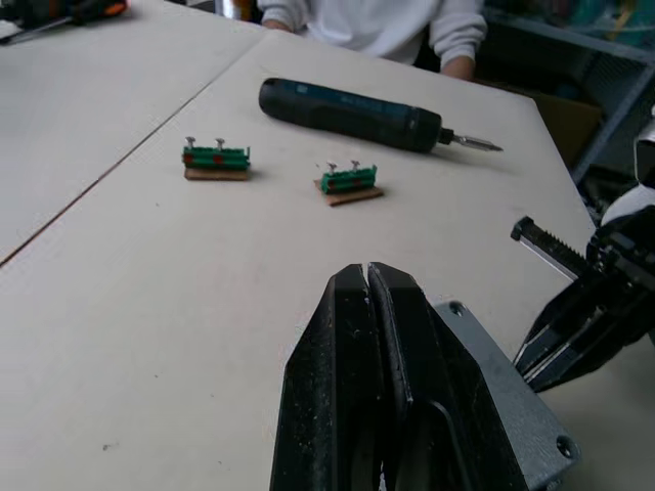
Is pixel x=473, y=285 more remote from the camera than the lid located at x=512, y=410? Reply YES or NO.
YES.
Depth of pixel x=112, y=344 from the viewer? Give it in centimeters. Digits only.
19.4
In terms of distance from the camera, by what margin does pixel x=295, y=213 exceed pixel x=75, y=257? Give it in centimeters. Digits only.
6.2
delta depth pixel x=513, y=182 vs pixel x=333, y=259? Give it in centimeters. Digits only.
11.4
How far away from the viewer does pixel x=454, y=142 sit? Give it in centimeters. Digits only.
41.5
